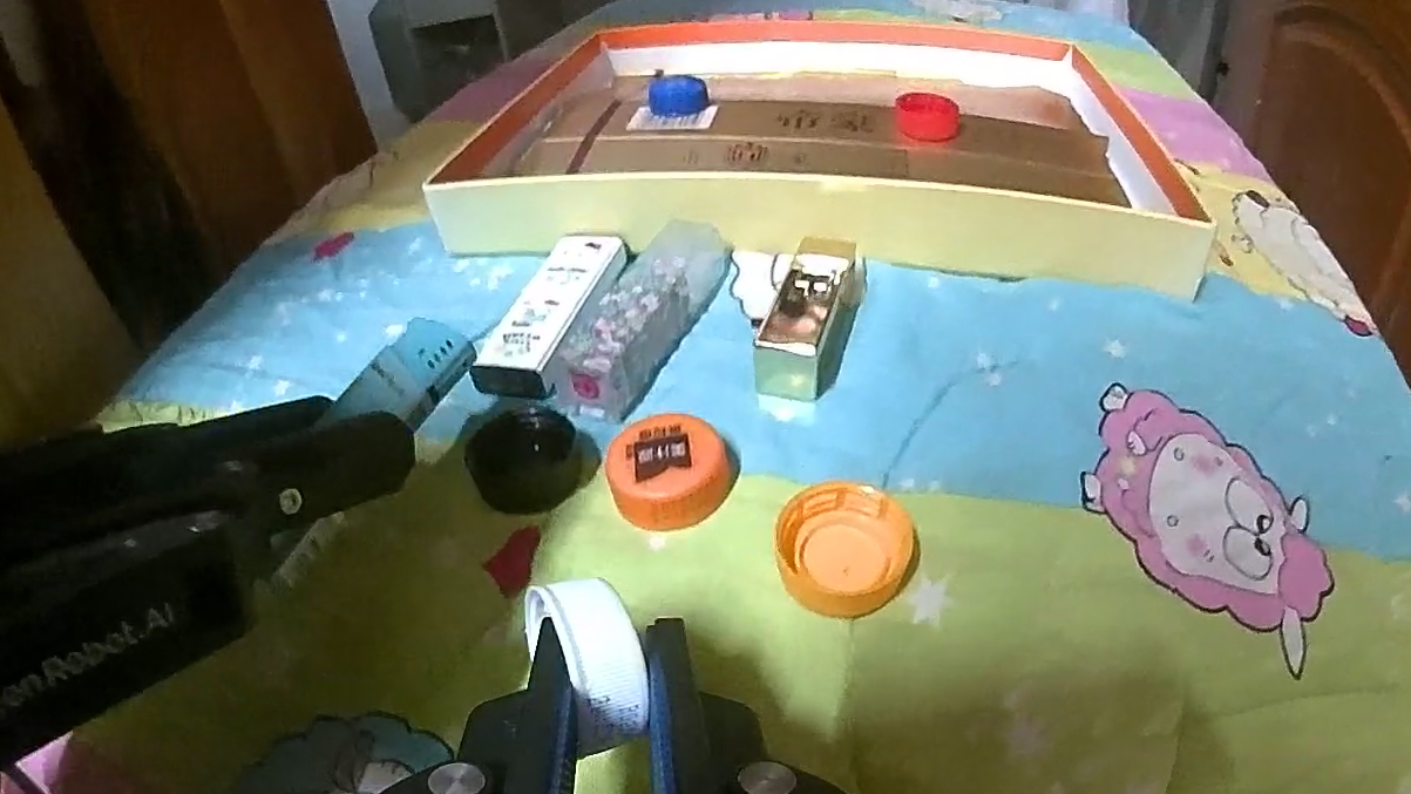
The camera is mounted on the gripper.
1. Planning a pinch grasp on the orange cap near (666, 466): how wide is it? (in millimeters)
29mm
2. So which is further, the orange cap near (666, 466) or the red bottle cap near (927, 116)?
The red bottle cap
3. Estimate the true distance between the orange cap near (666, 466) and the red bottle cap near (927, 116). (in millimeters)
227mm
